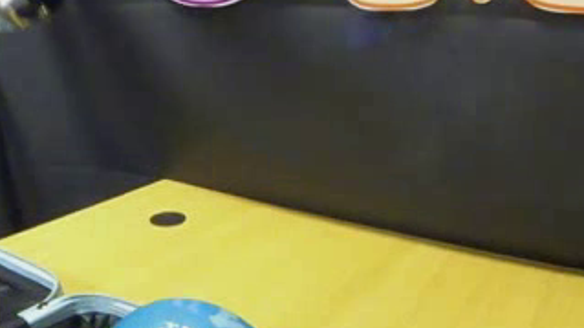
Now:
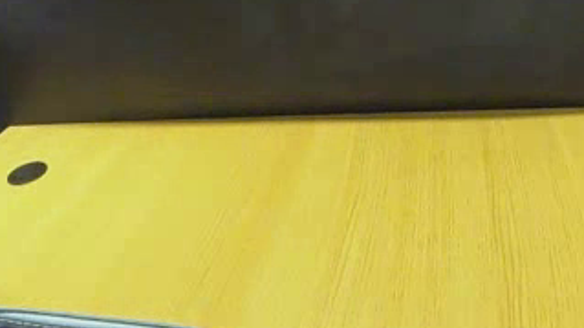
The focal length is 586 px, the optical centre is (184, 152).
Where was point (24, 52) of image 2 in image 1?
[195, 120]
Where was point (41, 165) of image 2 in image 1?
[180, 216]
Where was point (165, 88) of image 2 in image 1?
[301, 180]
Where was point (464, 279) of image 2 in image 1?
out of view
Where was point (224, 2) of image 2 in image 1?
[367, 120]
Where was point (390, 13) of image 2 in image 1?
[501, 158]
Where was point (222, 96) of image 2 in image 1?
[345, 197]
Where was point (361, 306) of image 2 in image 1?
out of view
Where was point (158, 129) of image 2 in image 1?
[285, 212]
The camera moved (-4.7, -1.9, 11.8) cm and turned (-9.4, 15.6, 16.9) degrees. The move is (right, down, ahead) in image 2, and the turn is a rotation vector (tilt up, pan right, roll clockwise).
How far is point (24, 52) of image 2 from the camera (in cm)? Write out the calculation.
Same point in image 1: (195, 120)
Lens distortion: too large to triangulate
Depth by eye ≈ 71.2 cm
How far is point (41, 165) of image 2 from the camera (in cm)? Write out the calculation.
Same point in image 1: (180, 216)
Lens distortion: too large to triangulate
Depth by eye ≈ 71.3 cm
